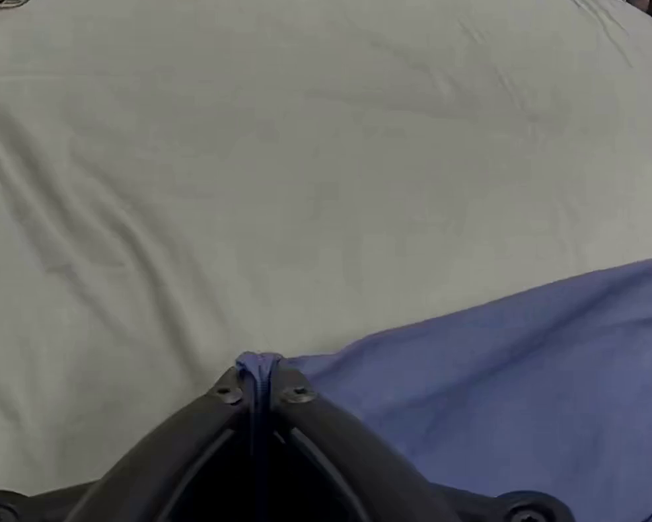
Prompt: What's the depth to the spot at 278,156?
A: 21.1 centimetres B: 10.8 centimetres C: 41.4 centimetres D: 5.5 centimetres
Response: A

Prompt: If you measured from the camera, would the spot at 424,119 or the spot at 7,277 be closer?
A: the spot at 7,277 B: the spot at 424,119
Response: A

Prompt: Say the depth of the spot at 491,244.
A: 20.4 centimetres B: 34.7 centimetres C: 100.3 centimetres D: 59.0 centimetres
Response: A

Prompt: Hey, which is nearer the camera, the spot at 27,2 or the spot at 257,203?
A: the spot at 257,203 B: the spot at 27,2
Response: A

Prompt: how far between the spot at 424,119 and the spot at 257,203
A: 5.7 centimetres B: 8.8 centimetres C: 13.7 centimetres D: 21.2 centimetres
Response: C

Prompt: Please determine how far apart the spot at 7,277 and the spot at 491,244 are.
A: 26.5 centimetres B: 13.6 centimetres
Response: A

